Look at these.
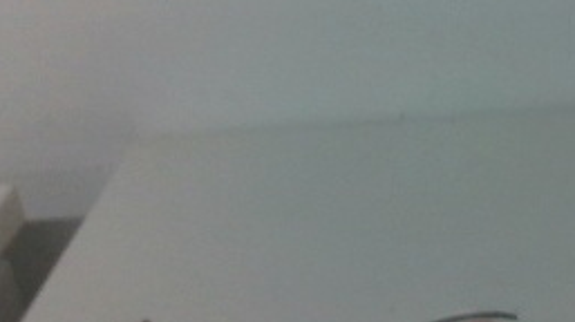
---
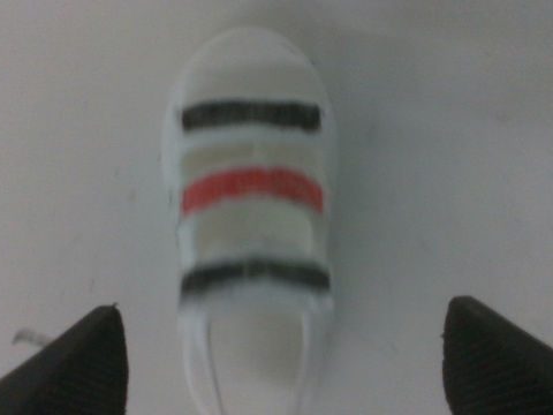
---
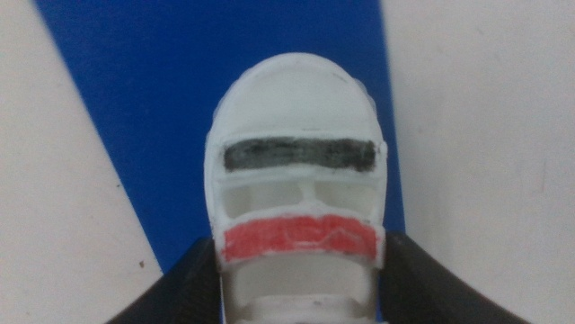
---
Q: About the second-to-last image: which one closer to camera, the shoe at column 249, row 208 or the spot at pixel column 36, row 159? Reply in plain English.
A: Looking at the shoe at column 249, row 208 and the spot at pixel column 36, row 159, the camera sits closer to the shoe at column 249, row 208.
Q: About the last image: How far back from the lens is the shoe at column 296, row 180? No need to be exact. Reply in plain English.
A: As far as I can tell, the shoe at column 296, row 180 is 11 cm from the camera.
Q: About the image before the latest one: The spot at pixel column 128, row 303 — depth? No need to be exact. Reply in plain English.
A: The depth of the spot at pixel column 128, row 303 is 19 cm.
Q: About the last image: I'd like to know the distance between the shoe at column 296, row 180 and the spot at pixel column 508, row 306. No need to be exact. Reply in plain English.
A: distance from the shoe at column 296, row 180 to the spot at pixel column 508, row 306 is roughly 17 cm
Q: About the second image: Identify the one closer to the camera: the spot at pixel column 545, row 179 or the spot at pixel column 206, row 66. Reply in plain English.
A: Between the spot at pixel column 545, row 179 and the spot at pixel column 206, row 66, the lens is nearest to the spot at pixel column 206, row 66.
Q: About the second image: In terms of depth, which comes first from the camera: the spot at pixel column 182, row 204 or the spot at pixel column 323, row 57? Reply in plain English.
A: From the camera's viewpoint, the closer of the spot at pixel column 182, row 204 and the spot at pixel column 323, row 57 is the spot at pixel column 182, row 204.
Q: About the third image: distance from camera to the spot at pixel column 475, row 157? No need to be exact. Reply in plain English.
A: The range from the camera to the spot at pixel column 475, row 157 is 18 cm.
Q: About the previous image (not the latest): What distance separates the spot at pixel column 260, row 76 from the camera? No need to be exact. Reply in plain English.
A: The spot at pixel column 260, row 76 is at a depth of 16 cm.
